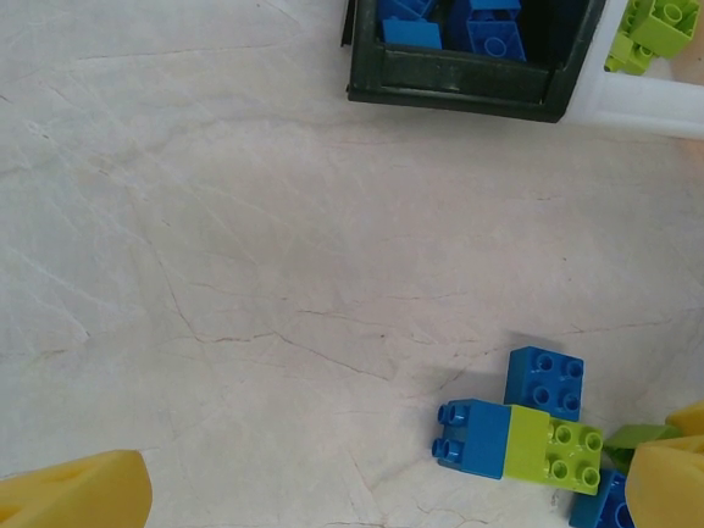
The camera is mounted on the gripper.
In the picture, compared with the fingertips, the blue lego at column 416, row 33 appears higher.
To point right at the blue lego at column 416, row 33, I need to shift 1.7 centimetres right and 8.6 centimetres up.
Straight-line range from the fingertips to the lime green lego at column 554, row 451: 15.9 centimetres.
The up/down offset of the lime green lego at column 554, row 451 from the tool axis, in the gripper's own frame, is 9.3 centimetres down.
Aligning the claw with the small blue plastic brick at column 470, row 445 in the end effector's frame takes 3.7 centimetres right and 7.7 centimetres down.
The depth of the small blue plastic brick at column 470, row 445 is 20.6 centimetres.
